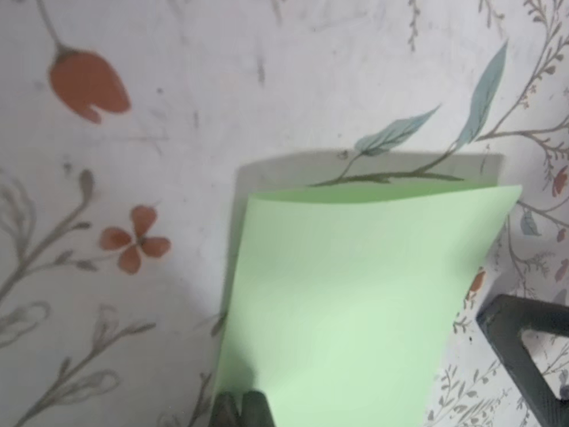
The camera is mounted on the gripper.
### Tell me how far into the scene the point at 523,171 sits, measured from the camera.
14.4 cm

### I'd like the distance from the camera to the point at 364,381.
13.0 cm

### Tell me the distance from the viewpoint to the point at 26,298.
6.1 cm

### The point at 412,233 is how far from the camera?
11.6 cm

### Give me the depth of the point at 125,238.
6.7 cm

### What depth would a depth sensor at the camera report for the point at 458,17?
9.8 cm

